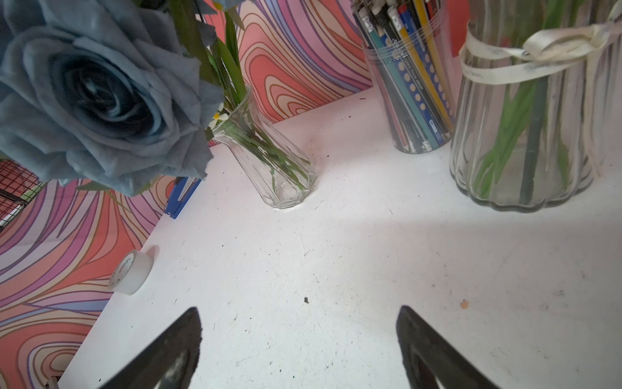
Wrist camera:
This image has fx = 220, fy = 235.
Gripper pointing at the vase located at (277, 166) with under 1 in of offset from its axis? Answer: no
how far is the hand from the blue rose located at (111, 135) at the finger tips
(in inches) Answer: 5.1 in
Guess how far the vase located at (277, 166) is from the lens. (in inches) Answer: 13.7 in
